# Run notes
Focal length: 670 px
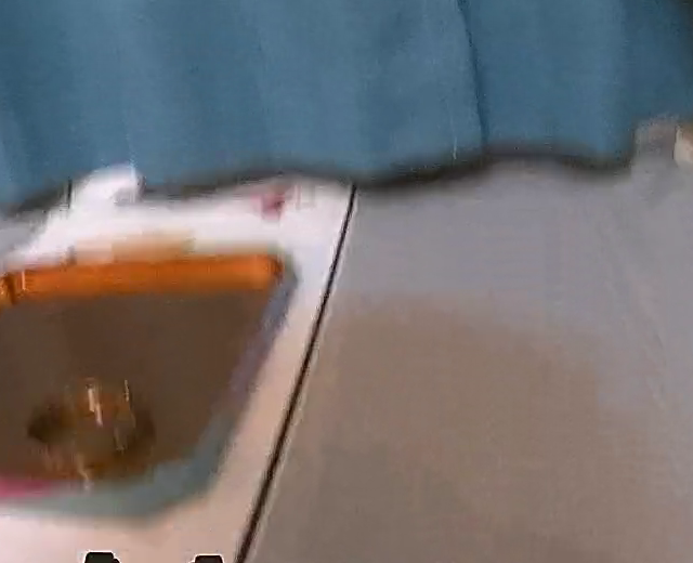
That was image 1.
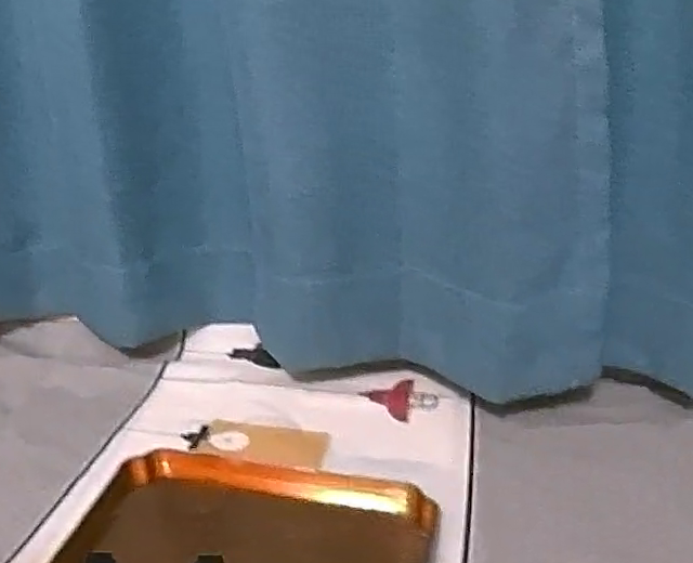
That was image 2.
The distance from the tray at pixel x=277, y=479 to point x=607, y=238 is thirty-four centimetres.
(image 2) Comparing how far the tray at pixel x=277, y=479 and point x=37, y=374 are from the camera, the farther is point x=37, y=374.
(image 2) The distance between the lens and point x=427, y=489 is fifty centimetres.
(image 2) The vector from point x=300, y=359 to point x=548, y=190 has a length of twenty-eight centimetres.
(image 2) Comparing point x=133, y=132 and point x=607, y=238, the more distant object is point x=133, y=132.
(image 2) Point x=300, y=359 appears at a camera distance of sixty-four centimetres.
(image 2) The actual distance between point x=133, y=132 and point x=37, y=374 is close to twenty-nine centimetres.
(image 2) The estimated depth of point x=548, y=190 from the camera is fifty-two centimetres.
